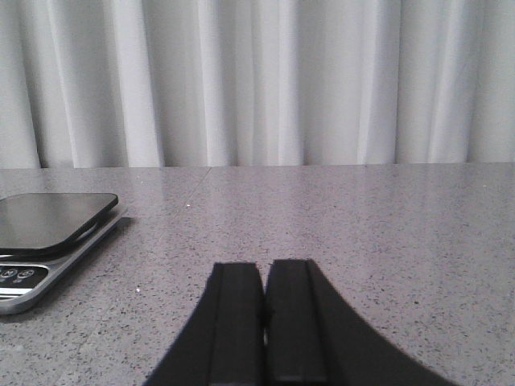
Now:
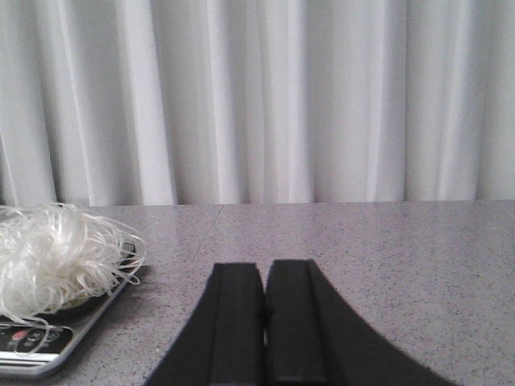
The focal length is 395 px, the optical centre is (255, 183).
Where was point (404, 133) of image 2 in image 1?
[396, 93]
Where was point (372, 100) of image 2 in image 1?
[365, 58]
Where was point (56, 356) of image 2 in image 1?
[29, 290]
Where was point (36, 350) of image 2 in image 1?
[9, 285]
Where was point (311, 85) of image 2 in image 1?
[302, 42]
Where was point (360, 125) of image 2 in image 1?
[351, 85]
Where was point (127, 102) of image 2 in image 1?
[111, 59]
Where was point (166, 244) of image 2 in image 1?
[151, 200]
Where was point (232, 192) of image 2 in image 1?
[220, 154]
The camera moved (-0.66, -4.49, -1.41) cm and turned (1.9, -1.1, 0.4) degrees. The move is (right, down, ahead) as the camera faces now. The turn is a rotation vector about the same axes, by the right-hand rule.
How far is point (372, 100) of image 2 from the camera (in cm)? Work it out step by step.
Same point in image 1: (365, 58)
Lens distortion: small
With the camera's turn undone = (365, 58) rotated by (-1.9, 1.1, -0.4) degrees = (371, 71)
Disparity in y = 71 - 100 = -29 px
Pixels from centre = 71 - 183 = -112 px
Depth = (focal length × move down - pixels from centre × move ahead) / disparity = (395 × (-4.49) - (-112) × (-1.41)) / (-29) = (-1773.55 - 157.92) / (-29) = -1931.47 / (-29) = 66.6 cm
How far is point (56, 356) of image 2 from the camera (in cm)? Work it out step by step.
Same point in image 1: (29, 290)
Lens distortion: small
With the camera's turn undone = (29, 290) rotated by (-1.9, 1.1, -0.4) degrees = (38, 305)
Disparity in y = 305 - 356 = -51 px
Pixels from centre = 305 - 183 = 122 px
Depth = (focal length × move down - pixels from centre × move ahead) / disparity = (395 × (-4.49) - 122 × (-1.41)) / (-51) = (-1773.55 - (-172.02)) / (-51) = -1601.53 / (-51) = 31.4 cm
